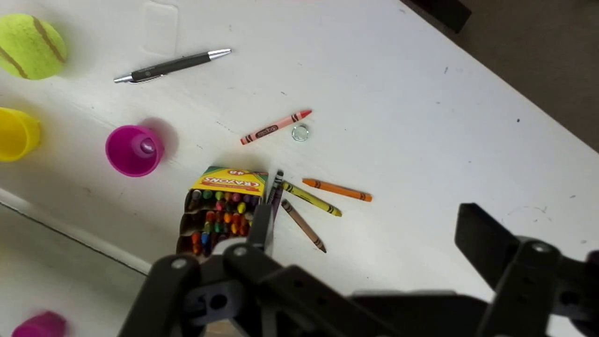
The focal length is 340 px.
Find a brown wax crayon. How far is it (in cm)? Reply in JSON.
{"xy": [304, 226], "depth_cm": 44.7}
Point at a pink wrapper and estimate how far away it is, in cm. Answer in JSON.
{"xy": [276, 128], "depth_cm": 41.0}
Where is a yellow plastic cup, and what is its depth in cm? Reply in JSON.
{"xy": [32, 134], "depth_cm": 38.2}
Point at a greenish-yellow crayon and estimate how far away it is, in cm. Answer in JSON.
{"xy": [312, 199], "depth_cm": 43.5}
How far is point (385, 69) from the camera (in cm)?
40.1
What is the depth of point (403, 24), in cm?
38.8
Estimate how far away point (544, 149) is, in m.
0.434
